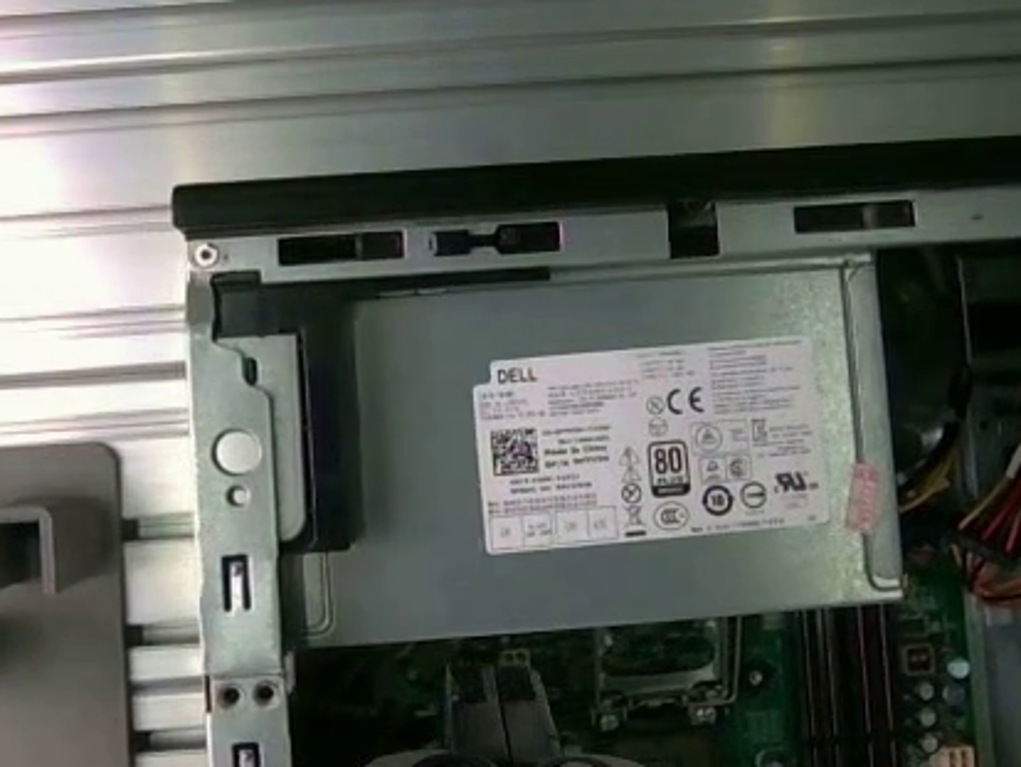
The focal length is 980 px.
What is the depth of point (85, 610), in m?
0.364
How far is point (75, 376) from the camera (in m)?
0.374
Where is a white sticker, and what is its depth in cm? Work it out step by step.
Pixel: (620, 445)
Opposite edges: (480, 460), (817, 428)
Size in pixels = sqrt((817 - 480)^2 + (460 - 428)^2) = 339 px
True size: about 7.6 cm
Depth = focal length * true size / size in pixels = 980 * 7.6 / 339 = 22.0 cm
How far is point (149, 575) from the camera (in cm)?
36.9
